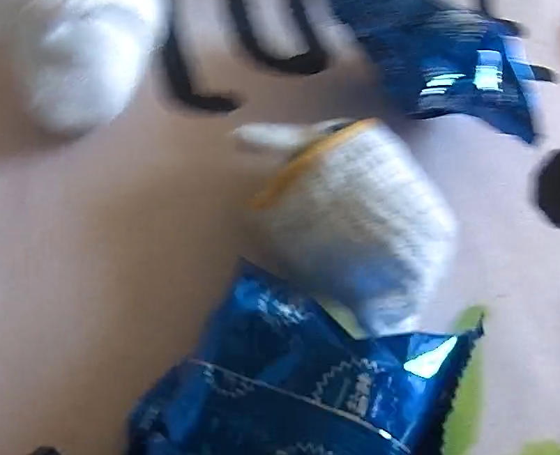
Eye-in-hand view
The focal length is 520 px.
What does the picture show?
A blurry close-up shows shiny blue packets and whitish fabric-like objects on a pale surface with dark markings.
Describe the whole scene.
Shiny blue packets lie on a pale surface printed with black and green markings. Between them is a whitish, textured object with an orange-yellow line along its edge, and another white object sits at the upper left. The image is blurred.
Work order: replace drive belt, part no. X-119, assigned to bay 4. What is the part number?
X-119
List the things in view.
Two shiny blue packets, a whitish woven-looking object with an orange-yellow edge, and another white object are on a pale surface with black and green markings.
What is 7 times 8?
56
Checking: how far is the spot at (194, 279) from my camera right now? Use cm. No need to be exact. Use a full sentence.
The picture puts the spot at (194, 279) at a depth of 17 centimetres.
